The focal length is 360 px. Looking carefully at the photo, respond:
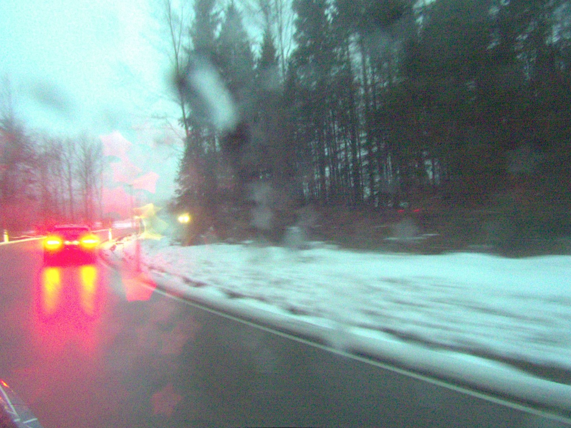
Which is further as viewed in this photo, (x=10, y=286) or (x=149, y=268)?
(x=149, y=268)

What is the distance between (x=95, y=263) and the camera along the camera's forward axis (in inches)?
514

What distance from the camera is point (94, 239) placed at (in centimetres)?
1309

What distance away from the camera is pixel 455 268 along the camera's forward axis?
5.73 meters

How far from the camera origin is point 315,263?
830 cm

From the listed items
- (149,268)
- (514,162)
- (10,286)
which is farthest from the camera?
(149,268)

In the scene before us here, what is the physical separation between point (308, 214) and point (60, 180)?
43955 mm

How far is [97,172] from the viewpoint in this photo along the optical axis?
180ft

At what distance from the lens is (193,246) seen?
49.9 ft

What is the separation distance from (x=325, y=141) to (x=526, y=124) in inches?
1027

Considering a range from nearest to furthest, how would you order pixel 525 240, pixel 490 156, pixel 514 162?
pixel 525 240 → pixel 514 162 → pixel 490 156

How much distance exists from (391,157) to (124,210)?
657 inches

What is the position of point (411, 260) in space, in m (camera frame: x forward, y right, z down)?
(6.51, 2.30, 0.83)

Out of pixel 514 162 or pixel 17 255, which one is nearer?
pixel 514 162

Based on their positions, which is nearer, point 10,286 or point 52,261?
point 10,286

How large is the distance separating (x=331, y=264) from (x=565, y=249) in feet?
13.9

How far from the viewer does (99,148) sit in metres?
54.8

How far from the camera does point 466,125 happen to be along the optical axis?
11.7 meters

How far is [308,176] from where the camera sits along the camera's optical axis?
2537 cm

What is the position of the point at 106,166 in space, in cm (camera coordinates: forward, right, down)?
(5030, -2535, -656)

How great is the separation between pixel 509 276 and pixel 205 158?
27.7m

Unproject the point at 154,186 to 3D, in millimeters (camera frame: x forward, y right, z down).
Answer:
(11918, -4381, -912)

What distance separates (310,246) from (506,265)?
579cm
